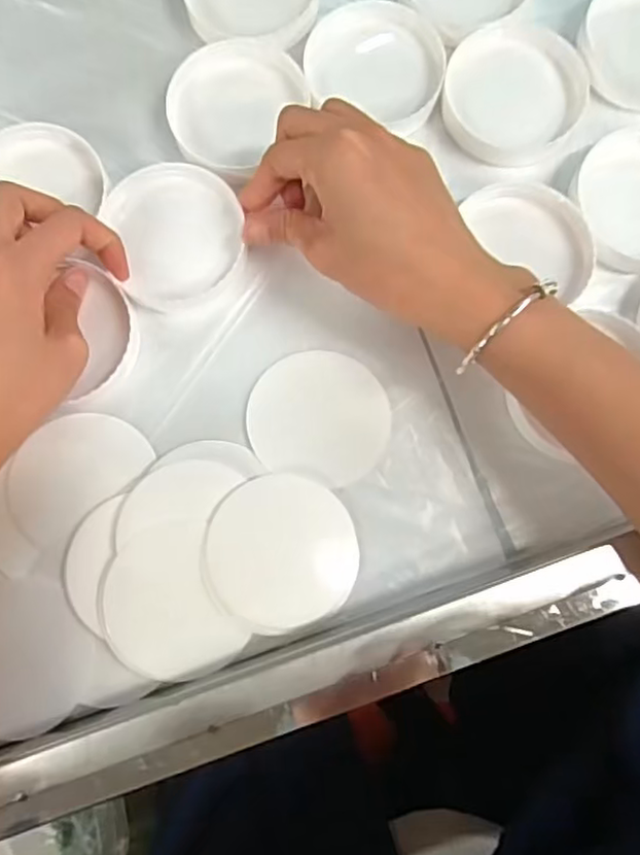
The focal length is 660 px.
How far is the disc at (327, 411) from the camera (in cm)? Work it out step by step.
Endpoints: (245, 419), (392, 419)
Real size ≈ 7.6 cm
Size in pixels = 392 - 245 = 147 px
Depth = focal length × real size / size in pixels = 660 × 7.6 / 147 = 34.1 cm
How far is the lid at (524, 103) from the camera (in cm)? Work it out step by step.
Endpoints: (441, 95), (589, 95)
Real size ≈ 8.3 cm
Size in pixels = 589 - 441 = 148 px
Depth = focal length × real size / size in pixels = 660 × 8.3 / 148 = 37.0 cm
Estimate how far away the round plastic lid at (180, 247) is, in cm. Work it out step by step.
Endpoints: (165, 163), (165, 312)
Real size ≈ 8.1 cm
Size in pixels = 312 - 163 = 149 px
Depth = focal length × real size / size in pixels = 660 × 8.1 / 149 = 35.9 cm
